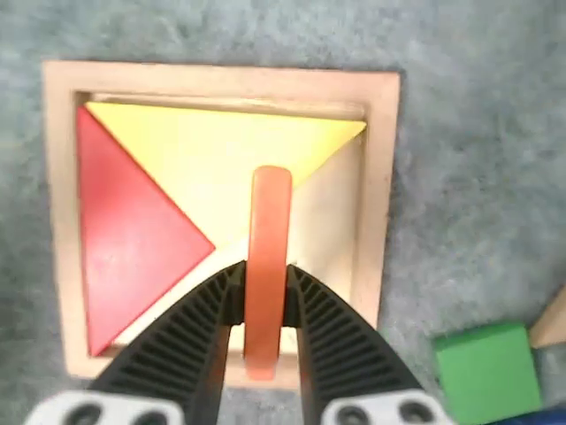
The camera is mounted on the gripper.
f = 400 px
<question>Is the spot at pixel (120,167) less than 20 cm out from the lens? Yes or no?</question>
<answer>Yes</answer>
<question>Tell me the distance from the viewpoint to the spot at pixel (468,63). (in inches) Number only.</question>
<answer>5.6</answer>
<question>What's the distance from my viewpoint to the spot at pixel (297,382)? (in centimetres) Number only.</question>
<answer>15.8</answer>
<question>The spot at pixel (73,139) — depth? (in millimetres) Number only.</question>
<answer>144</answer>
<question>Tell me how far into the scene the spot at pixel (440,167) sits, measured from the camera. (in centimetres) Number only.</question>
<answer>15.1</answer>
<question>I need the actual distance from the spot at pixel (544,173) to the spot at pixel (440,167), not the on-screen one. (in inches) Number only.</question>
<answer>1.5</answer>
